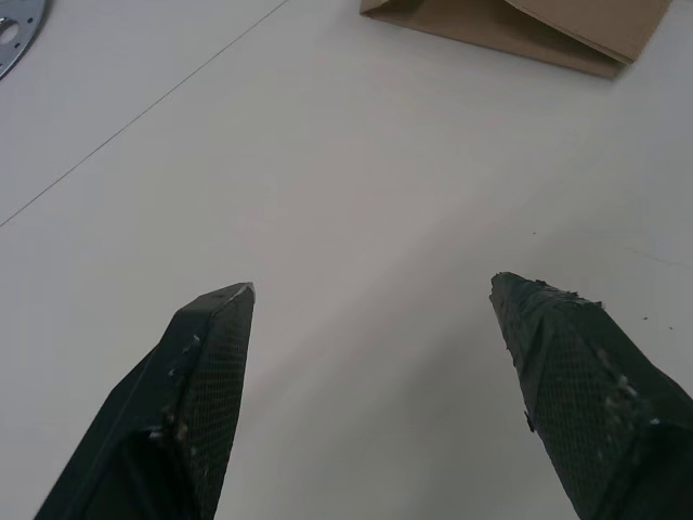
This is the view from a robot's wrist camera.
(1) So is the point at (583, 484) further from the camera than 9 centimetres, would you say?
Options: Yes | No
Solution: No
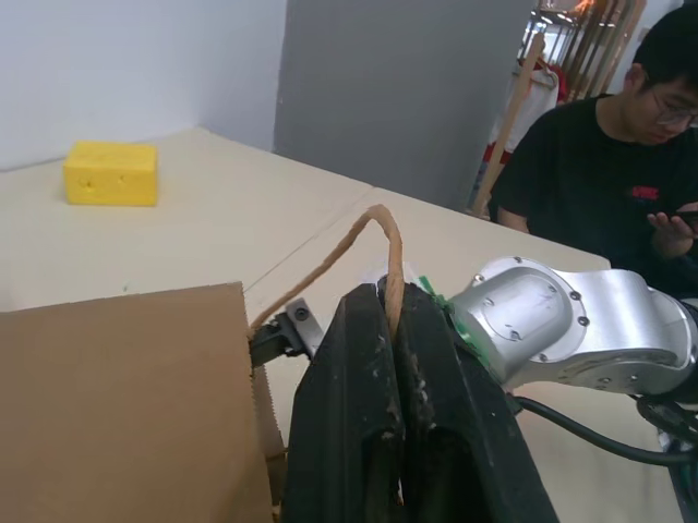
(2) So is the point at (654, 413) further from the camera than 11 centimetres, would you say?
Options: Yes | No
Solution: Yes
